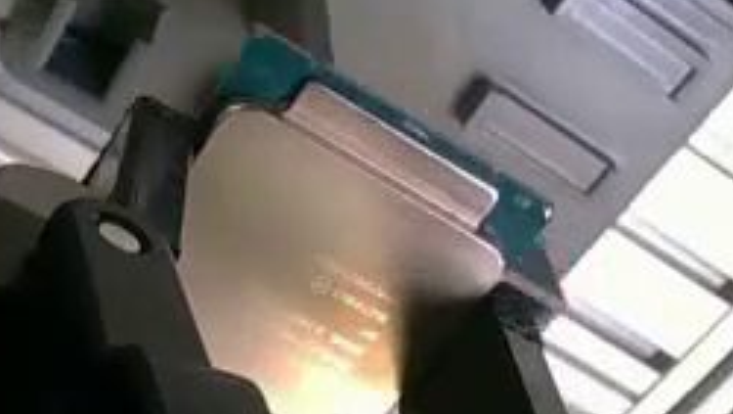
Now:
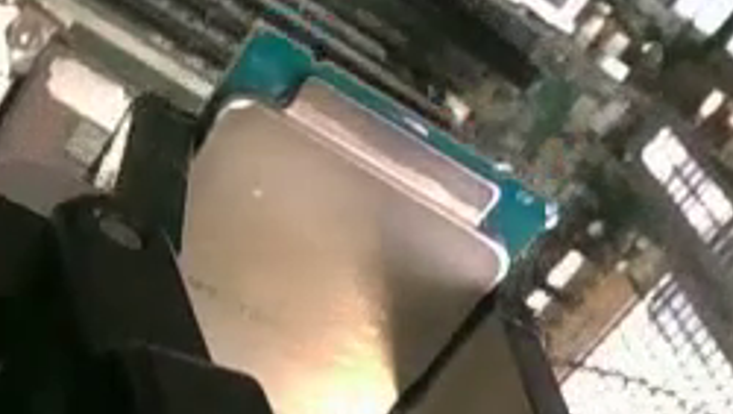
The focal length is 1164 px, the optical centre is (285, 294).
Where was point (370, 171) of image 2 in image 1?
moved
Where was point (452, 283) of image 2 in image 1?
moved
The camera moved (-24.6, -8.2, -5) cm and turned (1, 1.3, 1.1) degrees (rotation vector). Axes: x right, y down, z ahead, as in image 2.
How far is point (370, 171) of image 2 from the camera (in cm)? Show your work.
In image 1: it moved, so can't triangulate
Depth by eye ≈ 13.5 cm
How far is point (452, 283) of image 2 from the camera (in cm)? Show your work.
In image 1: it moved, so can't triangulate
Depth by eye ≈ 14.3 cm
